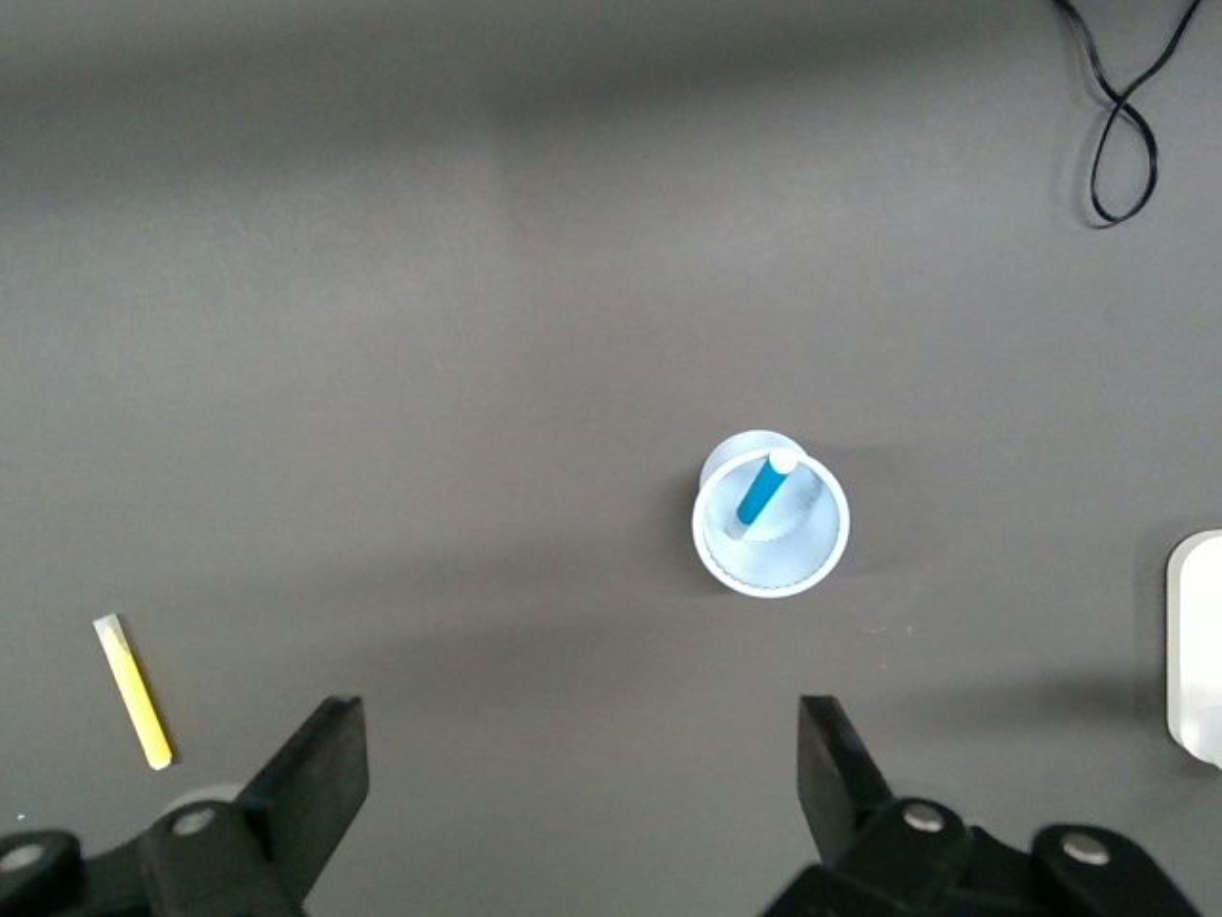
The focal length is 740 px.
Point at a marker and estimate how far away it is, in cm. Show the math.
Location: (125, 669)
Endpoints: (104, 617), (164, 768)
Span in pixels = √((164 - 104)² + (768 - 617)²) = 162 px
Actual span ≈ 13.2 cm
Depth = focal length · actual span / span in pixels = 740 · 13.2 / 162 = 60.3 cm
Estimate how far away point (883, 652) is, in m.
0.542
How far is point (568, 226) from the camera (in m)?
0.504
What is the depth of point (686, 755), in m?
0.568
